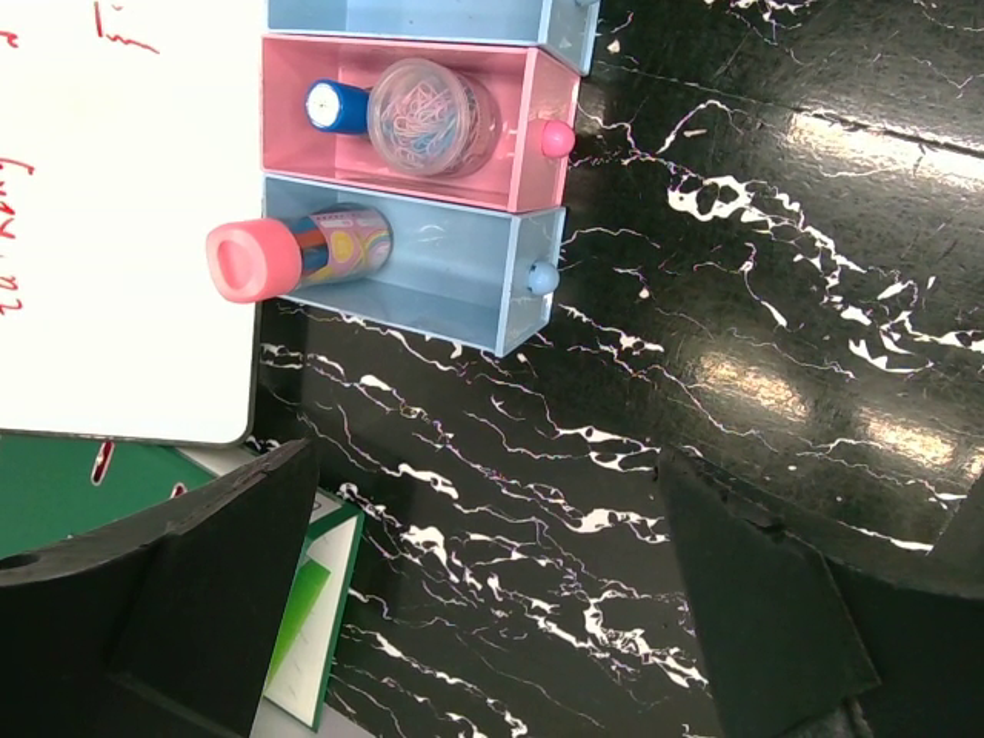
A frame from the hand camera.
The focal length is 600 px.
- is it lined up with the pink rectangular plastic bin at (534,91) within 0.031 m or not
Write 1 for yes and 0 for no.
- 1
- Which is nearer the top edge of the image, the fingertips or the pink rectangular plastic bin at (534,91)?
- the pink rectangular plastic bin at (534,91)
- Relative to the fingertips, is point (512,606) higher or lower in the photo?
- lower
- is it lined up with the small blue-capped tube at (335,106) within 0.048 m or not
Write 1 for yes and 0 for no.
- 0
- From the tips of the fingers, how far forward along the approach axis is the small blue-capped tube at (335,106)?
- 9.5 in
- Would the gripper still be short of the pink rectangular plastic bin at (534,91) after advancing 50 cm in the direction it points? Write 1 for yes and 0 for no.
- 0
